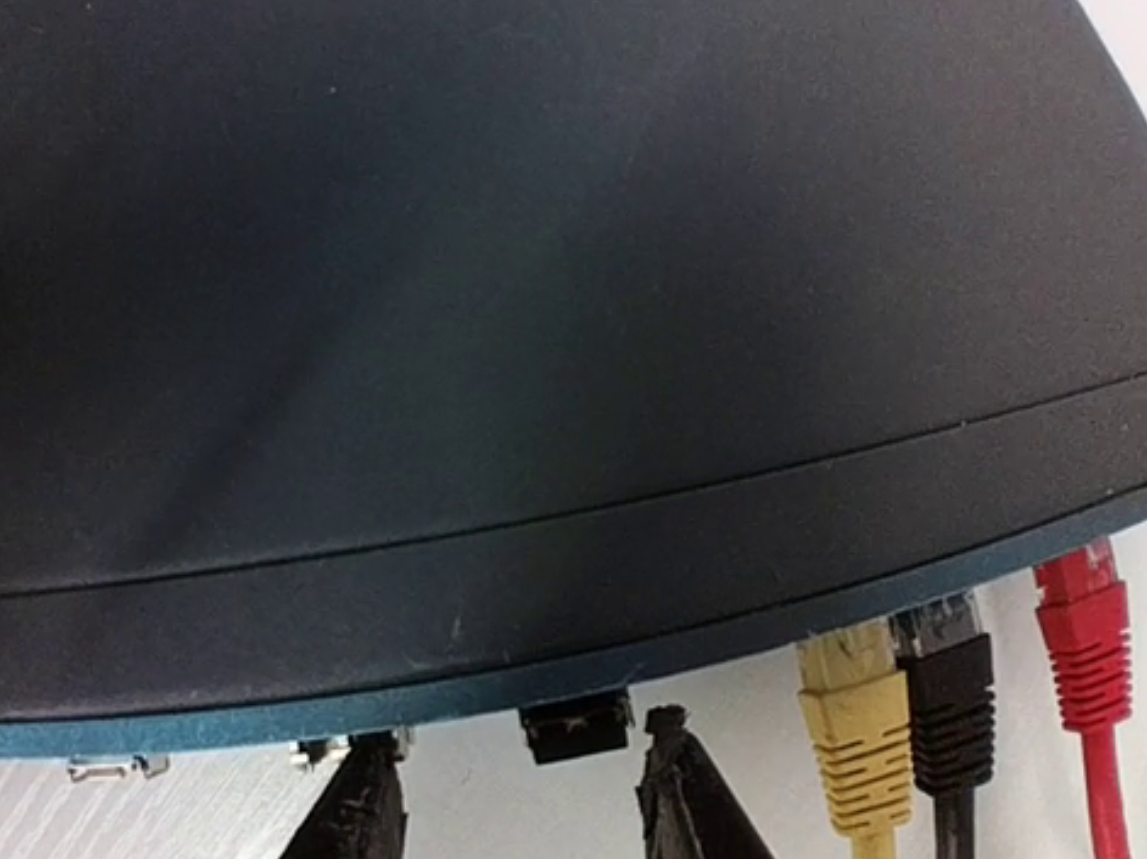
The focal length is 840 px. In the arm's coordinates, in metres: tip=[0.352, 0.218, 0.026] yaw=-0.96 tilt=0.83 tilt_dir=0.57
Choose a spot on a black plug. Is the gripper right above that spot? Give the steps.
Black plug: at (953, 714)
Spot straight below the gripper: (513, 754)
Error right in the picture ~ 0.060 m
Error up in the picture ~ 0.003 m
Picture right, in the arm's axes = (cos(yaw), sin(yaw)) = (cos(-0.96), sin(-0.96)) = (0.574, -0.819)
Picture up, in the arm's axes = (-sin(yaw), cos(yaw)) = (0.819, 0.574)
Move = error right * picture right + error up * picture up = 0.060 * (0.574, -0.819) + 0.003 * (0.819, 0.574) = (0.037, -0.047) m
Goal = tip + move = (0.352, 0.218) + (0.037, -0.047) = (0.389, 0.171) m
Distance to move = sqrt(0.037**2 + (-0.047)**2) = 0.060 m
Lined up (within 0.02 m)? 0.060 >= 0.02, so no
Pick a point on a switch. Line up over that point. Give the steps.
Switch: at (498, 256)
Spot straight below the gripper: (513, 754)
Error right in the picture ~ -0.003 m
Error up in the picture ~ 0.064 m
Picture right, in the arm's axes = (cos(yaw), sin(yaw)) = (cos(-0.96), sin(-0.96)) = (0.574, -0.819)
Picture up, in the arm's axes = (-sin(yaw), cos(yaw)) = (0.819, 0.574)
Move = error right * picture right + error up * picture up = -0.003 * (0.574, -0.819) + 0.064 * (0.819, 0.574) = (0.051, 0.039) m
Goal = tip + move = (0.352, 0.218) + (0.051, 0.039) = (0.403, 0.257) m
Distance to move = sqrt(0.051**2 + 0.039**2) = 0.064 m
Lined up to begin with (within 0.02 m)? 0.064 >= 0.02, so no
